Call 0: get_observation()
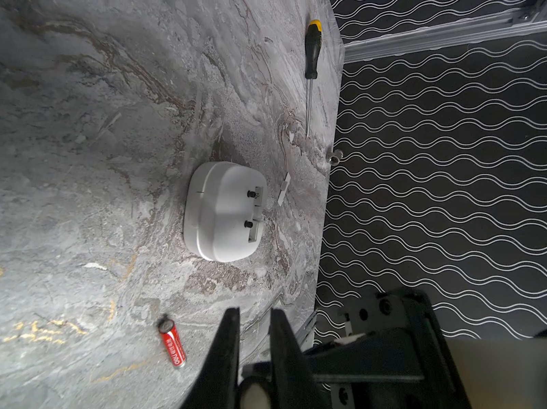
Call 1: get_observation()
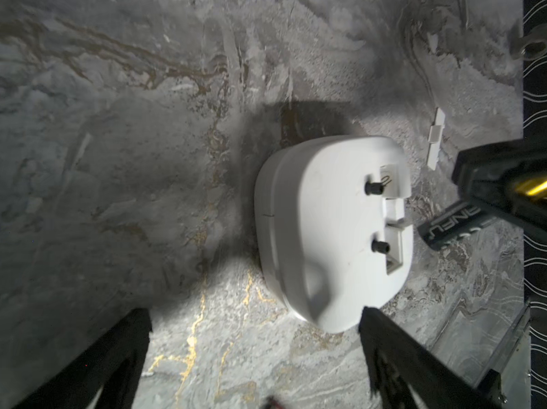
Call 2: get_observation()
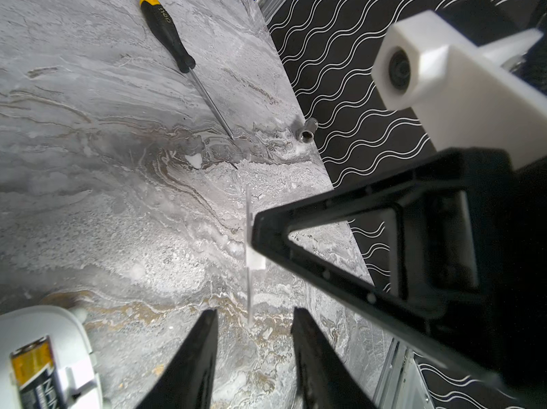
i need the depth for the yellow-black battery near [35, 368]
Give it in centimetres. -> about 11.2 cm
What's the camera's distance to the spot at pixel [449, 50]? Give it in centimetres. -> about 10.2 cm
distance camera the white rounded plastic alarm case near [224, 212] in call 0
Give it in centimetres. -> about 19.9 cm
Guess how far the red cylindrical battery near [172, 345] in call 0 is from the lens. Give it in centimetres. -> about 20.8 cm
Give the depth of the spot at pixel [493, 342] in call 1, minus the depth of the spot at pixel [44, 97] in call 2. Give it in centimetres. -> 20.9 cm
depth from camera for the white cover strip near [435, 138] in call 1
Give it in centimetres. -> about 23.2 cm
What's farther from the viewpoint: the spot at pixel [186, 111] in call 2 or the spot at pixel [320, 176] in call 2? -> the spot at pixel [320, 176] in call 2
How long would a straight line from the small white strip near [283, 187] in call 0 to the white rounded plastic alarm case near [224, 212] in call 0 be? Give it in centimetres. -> about 20.3 cm
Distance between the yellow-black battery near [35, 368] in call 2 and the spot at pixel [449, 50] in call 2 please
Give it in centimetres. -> about 24.3 cm
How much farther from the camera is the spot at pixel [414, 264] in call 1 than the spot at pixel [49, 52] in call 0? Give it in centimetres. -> 11.5 cm
